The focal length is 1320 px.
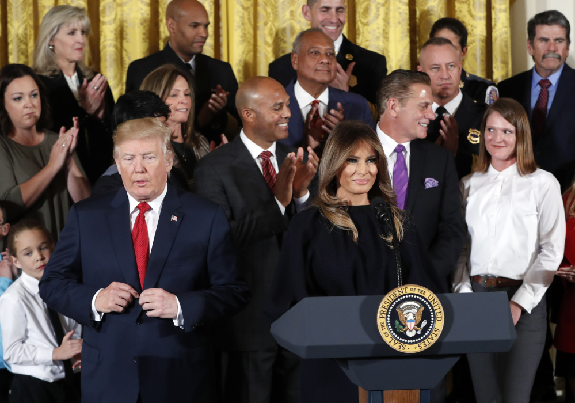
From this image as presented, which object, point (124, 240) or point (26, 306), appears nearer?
point (124, 240)

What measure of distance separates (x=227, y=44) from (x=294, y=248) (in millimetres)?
5908

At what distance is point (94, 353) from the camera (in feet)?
15.5

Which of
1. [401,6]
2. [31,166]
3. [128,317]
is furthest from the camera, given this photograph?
[401,6]

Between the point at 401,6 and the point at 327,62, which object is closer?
the point at 327,62

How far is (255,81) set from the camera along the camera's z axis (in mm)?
7203

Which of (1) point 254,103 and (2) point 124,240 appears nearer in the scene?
(2) point 124,240

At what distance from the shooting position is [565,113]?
850 centimetres

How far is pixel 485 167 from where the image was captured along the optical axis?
7141 millimetres

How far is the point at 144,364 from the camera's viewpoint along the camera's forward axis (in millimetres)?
4645

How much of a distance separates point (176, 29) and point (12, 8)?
167 centimetres

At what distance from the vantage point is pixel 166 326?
4.74 m

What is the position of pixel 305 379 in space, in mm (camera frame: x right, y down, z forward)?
(63, 625, 4645)

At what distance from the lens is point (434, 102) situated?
8.30m

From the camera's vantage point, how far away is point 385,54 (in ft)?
34.0

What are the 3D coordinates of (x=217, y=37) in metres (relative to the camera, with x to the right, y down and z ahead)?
(-0.55, -1.31, 10.50)

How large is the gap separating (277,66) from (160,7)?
1.43 meters

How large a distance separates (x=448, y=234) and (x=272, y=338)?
103cm

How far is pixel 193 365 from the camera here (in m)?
4.79

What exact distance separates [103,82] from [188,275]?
3.80 m

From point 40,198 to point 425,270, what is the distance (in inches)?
130

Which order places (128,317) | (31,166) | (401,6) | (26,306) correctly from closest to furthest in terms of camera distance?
(128,317), (26,306), (31,166), (401,6)

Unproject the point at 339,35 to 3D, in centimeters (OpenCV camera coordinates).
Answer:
(37, -118, 937)
